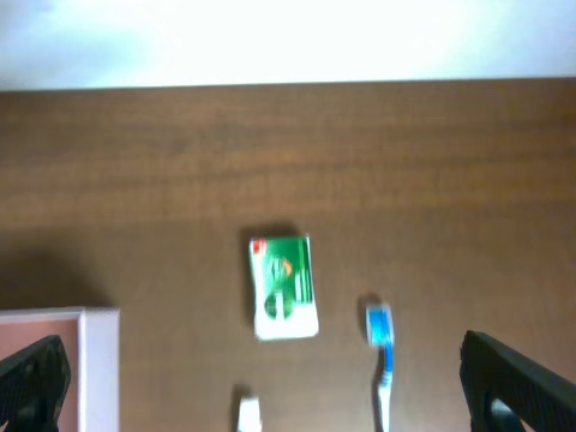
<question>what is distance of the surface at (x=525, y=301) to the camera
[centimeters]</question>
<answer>Its depth is about 42.2 cm.</answer>
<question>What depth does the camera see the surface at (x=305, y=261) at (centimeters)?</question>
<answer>Somewhere near 36.7 cm.</answer>
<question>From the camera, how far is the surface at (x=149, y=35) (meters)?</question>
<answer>The camera is 0.347 m from the surface at (x=149, y=35).</answer>
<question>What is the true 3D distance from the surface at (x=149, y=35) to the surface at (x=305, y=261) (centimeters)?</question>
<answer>Estimated: 25.4 cm.</answer>
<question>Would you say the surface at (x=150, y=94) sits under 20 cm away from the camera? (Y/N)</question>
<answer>N.</answer>
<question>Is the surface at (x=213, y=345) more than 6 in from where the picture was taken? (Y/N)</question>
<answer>Y.</answer>
